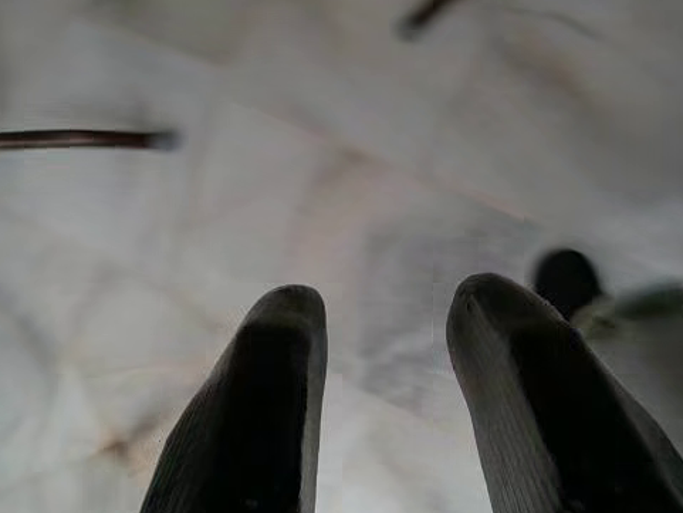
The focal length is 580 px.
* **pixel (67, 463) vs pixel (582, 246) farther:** pixel (67, 463)
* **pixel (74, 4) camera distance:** 0.831 m
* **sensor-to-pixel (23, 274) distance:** 0.827 m
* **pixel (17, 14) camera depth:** 0.848 m
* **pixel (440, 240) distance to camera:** 0.653 m
